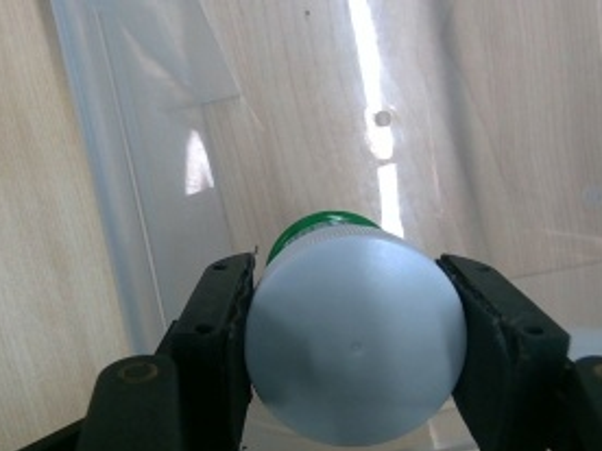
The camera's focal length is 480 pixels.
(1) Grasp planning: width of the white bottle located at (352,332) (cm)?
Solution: ~4.0 cm
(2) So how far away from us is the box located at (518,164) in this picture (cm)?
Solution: ~18.4 cm
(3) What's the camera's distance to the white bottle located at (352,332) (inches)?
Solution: ~3.3 in
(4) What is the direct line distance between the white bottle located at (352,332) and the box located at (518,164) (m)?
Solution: ~0.136 m
